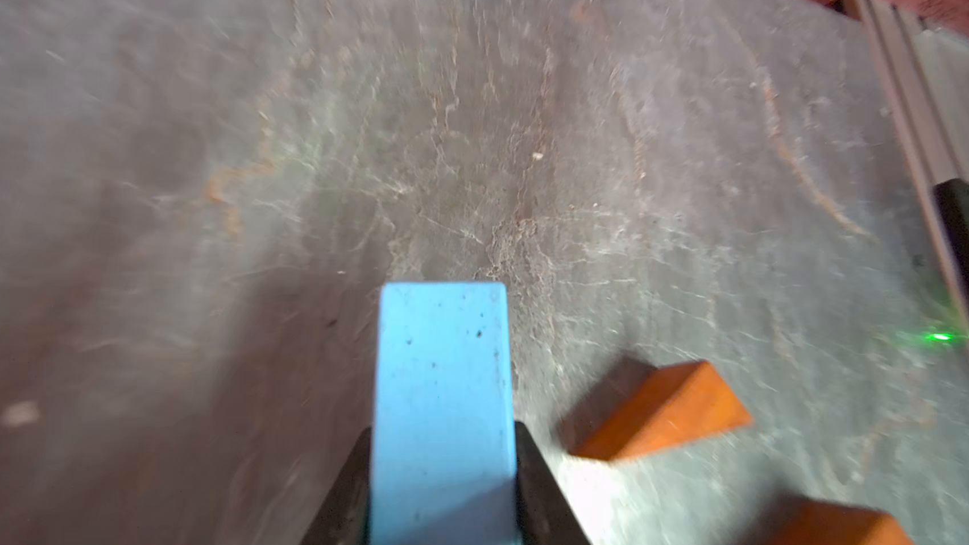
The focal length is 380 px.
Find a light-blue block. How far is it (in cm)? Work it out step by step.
Pixel: (444, 520)
Edge pixels: (372, 426), (513, 426)
Size in pixels = 513 - 372 = 141 px
Actual size ≈ 2.8 cm
Distance from the camera = focal length * actual size / size in pixels = 380 * 2.8 / 141 = 7.5 cm
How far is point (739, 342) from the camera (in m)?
0.193
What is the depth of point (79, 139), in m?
0.168
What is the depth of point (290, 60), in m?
0.207
